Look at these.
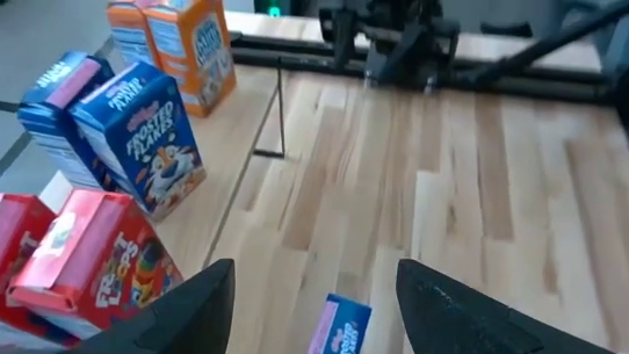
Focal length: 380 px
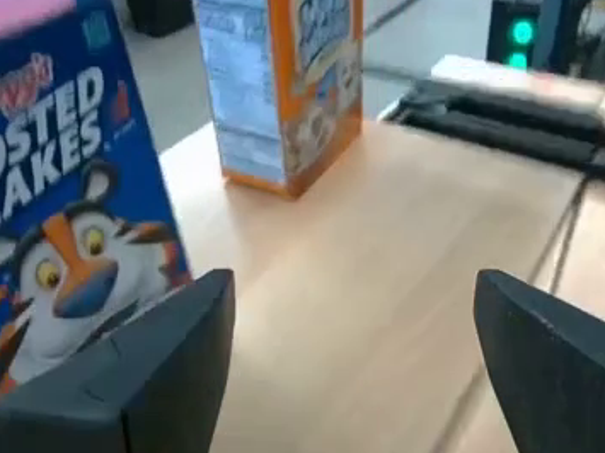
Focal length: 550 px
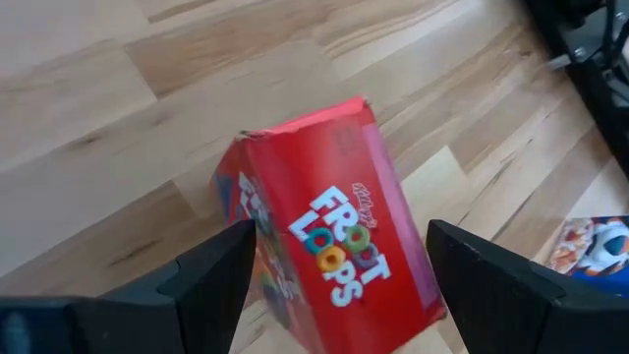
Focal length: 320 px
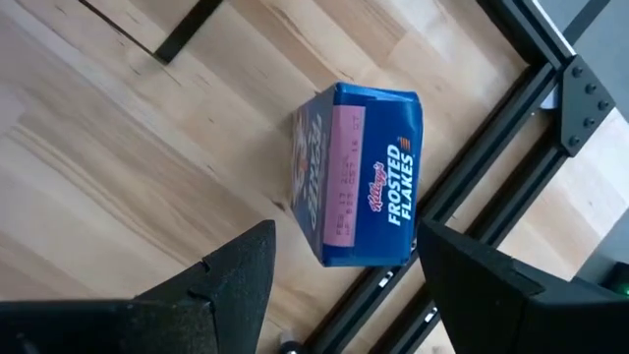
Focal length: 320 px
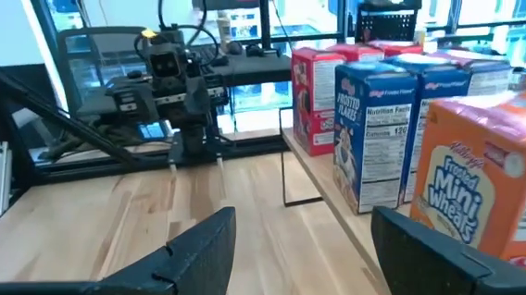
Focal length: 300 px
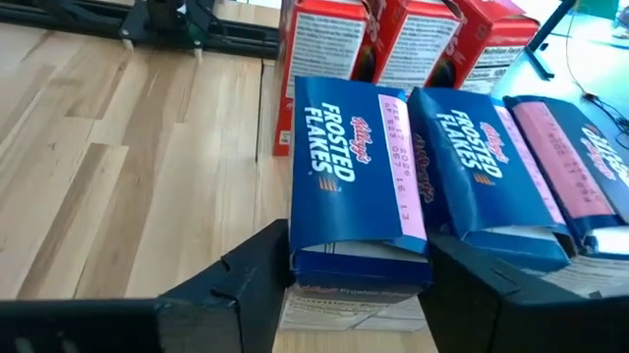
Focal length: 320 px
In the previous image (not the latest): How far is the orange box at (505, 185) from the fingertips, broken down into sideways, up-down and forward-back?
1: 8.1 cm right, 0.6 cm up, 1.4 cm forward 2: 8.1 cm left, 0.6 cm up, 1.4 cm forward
1
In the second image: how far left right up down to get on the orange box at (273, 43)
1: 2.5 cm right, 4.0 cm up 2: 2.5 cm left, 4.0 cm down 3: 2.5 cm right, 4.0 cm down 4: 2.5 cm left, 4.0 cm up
4
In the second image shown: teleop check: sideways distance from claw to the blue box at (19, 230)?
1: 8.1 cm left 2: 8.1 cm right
1
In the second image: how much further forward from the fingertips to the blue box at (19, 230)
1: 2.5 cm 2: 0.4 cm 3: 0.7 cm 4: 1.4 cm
1
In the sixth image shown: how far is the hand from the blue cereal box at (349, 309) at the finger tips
3.0 cm
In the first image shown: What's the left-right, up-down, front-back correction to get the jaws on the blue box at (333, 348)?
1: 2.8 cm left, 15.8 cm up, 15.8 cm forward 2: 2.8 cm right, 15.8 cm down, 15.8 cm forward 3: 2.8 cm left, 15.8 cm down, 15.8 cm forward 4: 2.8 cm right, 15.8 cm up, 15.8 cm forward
2
